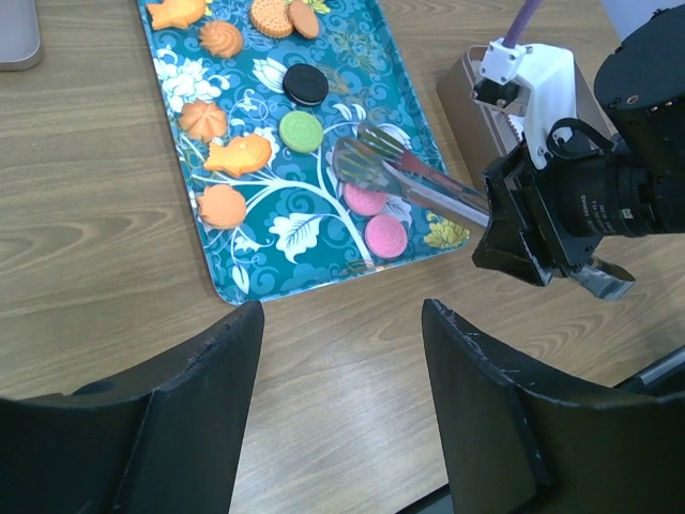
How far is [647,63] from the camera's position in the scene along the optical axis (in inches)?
7.43

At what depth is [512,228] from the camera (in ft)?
0.980

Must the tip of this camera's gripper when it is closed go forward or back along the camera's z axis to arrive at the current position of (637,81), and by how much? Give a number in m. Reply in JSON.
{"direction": "forward", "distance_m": 0.040}

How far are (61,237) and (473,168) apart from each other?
40.9 cm

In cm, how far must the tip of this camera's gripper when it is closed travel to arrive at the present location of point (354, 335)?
23.5

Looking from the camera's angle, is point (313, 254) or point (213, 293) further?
point (313, 254)

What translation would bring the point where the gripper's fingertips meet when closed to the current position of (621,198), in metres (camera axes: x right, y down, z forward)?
(0.160, -0.053, 0.088)

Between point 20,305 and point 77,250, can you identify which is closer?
point 20,305

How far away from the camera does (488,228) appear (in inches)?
12.57

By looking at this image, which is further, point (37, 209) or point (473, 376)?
point (37, 209)

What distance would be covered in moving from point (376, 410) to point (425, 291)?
0.125m

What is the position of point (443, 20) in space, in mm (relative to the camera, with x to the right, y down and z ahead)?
(130, -318, 552)

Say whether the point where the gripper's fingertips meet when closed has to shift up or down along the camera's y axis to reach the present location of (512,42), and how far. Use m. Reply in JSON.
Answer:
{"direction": "up", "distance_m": 0.141}

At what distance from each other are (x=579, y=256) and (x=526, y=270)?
0.040 metres

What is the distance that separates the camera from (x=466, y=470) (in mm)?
100

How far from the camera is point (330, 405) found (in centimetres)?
35.3

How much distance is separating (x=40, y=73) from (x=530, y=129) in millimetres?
388

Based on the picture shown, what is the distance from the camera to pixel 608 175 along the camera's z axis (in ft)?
0.789

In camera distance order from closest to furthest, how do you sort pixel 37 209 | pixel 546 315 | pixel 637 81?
1. pixel 637 81
2. pixel 37 209
3. pixel 546 315

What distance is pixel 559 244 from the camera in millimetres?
280

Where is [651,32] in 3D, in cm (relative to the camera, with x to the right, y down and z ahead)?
(14.2, -10.6, 19.3)

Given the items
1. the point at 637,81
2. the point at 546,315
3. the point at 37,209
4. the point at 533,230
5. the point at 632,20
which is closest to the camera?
the point at 637,81

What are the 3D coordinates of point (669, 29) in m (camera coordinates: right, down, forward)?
(0.145, -0.103, 0.186)

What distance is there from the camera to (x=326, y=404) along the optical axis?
353 mm

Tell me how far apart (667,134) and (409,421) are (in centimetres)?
28.8

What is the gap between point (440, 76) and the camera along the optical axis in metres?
0.517

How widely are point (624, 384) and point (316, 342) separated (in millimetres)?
374
